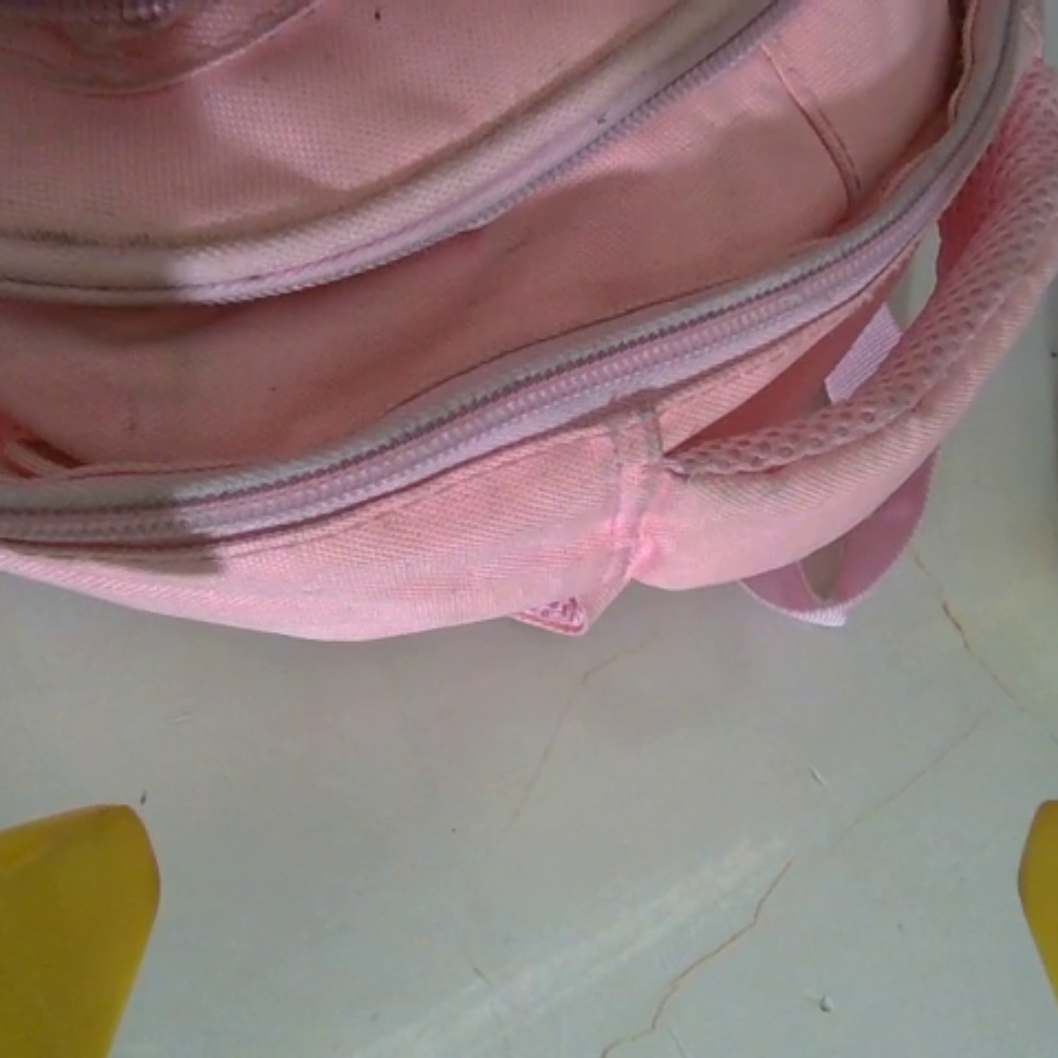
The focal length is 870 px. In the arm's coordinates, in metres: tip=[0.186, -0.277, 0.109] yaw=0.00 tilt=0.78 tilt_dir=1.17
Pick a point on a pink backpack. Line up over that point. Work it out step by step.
Pink backpack: pixel (298, 318)
Where the gripper would land: (429, 796)
Gap right in the picture ≈ -0.033 m
Gap up in the picture ≈ 0.070 m
Picture right, in the arm's axes = (cos(yaw), sin(yaw)) = (cos(0.00), sin(0.00)) = (1.000, 0.000)
Picture up, in the arm's axes = (-sin(yaw), cos(yaw)) = (0.000, 1.000)
Move = gap right * picture right + gap up * picture up = -0.033 * (1.000, 0.000) + 0.070 * (0.000, 1.000) = (-0.033, 0.070) m
Target = tip + move = (0.186, -0.277) + (-0.033, 0.070) = (0.153, -0.207) m
Length of the move = sqrt((-0.033)^2 + 0.070^2) = 0.077 m
Lined up already (within 0.02 m)? 0.077 >= 0.02, so no
